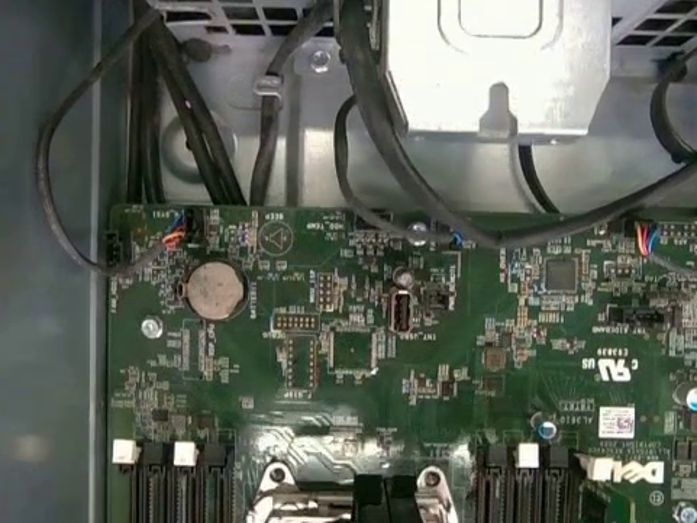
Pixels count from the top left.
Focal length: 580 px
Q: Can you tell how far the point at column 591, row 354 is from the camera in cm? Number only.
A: 20.5
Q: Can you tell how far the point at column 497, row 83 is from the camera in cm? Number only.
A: 12.4
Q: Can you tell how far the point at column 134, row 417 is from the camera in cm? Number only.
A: 20.6
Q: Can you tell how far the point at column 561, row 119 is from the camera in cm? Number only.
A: 12.4
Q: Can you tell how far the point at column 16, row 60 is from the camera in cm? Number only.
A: 15.4
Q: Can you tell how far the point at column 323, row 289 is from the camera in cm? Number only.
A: 20.6
